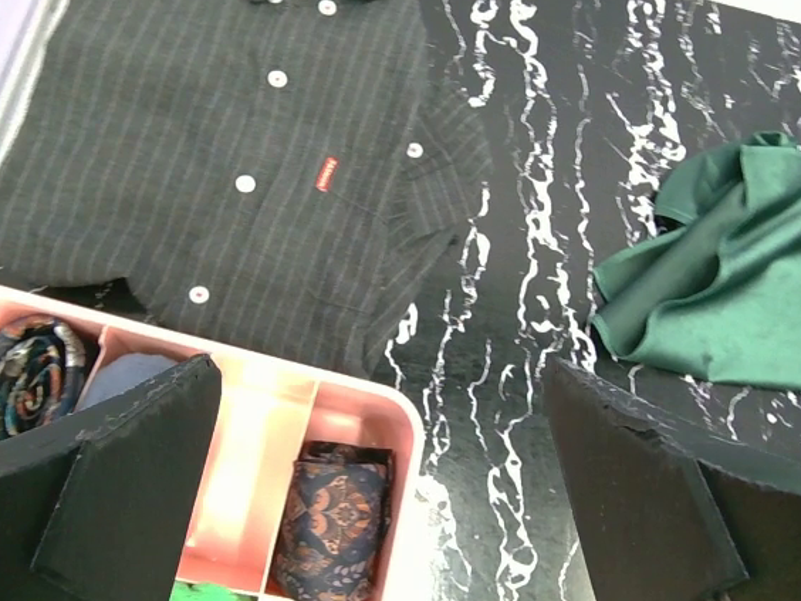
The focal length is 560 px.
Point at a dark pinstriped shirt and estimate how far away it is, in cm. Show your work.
Position in the image: (240, 145)
Edge pixels: (44, 59), (478, 203)
Span in pixels = √((478 - 44)² + (203 - 59)²) = 457 px
True span ≈ 31.5 cm
Distance from the camera = focal length × true span / span in pixels = 560 × 31.5 / 457 = 38.6 cm
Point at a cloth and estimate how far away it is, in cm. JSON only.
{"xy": [733, 300], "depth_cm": 46.2}
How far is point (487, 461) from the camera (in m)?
0.392
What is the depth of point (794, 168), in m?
0.505
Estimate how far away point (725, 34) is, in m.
0.577
